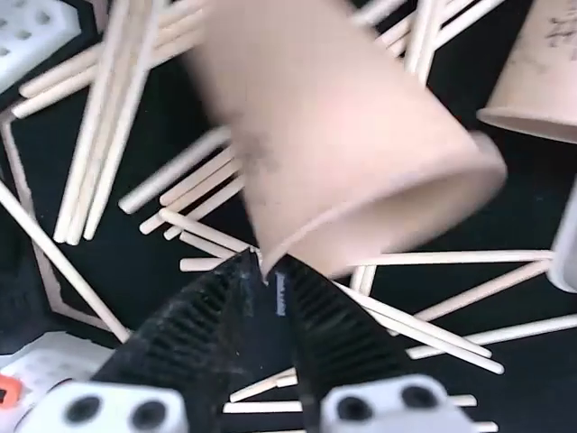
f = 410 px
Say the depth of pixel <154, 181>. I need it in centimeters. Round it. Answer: The camera is 19 cm from pixel <154, 181>.
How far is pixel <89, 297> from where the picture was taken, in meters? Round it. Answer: About 0.21 m.
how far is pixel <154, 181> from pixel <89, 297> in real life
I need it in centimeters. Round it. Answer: 7 cm
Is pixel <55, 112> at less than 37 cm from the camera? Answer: Yes
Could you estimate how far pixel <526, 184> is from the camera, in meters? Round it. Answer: 0.21 m.
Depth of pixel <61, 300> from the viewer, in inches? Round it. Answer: Approximately 9 in.
